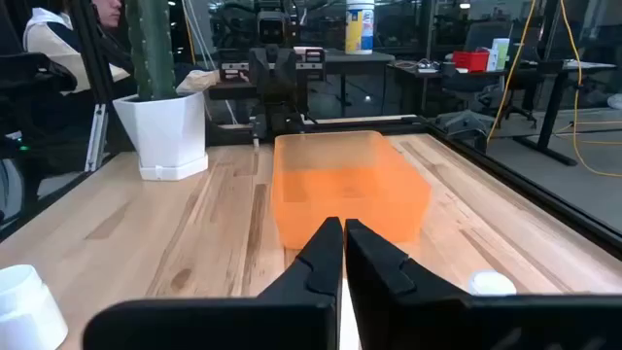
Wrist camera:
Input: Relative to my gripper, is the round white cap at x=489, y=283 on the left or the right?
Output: Right.
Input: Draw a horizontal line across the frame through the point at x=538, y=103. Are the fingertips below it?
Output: Yes.
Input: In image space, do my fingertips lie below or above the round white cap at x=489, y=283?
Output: Above.
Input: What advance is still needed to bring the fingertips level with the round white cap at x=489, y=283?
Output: Approx. 3.8 inches.
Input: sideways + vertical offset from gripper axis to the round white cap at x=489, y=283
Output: Right: 4.7 inches, down: 4.0 inches.
